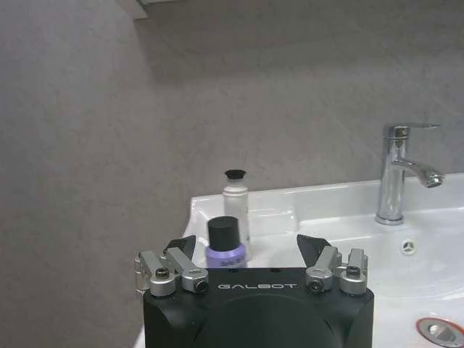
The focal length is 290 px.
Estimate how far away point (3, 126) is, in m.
0.57
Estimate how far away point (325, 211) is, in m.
0.58
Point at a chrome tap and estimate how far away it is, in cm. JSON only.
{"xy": [395, 174], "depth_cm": 51.0}
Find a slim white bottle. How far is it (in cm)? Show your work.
Position in the image: (235, 201)
Edge pixels: (224, 208), (248, 207)
Apparent size = √((248 - 224)² + (208 - 207)²) = 24 px
Actual size ≈ 3.7 cm
Distance = focal length · actual size / apparent size = 290 · 3.7 / 24 = 44.7 cm
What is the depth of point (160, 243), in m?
0.63
